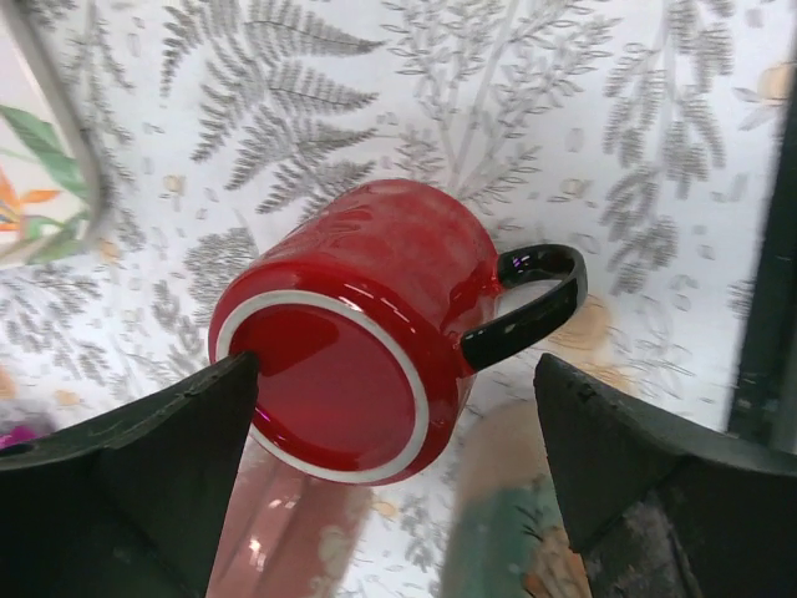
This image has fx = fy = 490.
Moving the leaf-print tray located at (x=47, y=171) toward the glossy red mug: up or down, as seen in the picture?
down
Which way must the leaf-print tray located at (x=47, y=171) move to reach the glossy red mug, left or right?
right
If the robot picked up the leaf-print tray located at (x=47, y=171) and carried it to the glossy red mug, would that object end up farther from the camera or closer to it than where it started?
closer
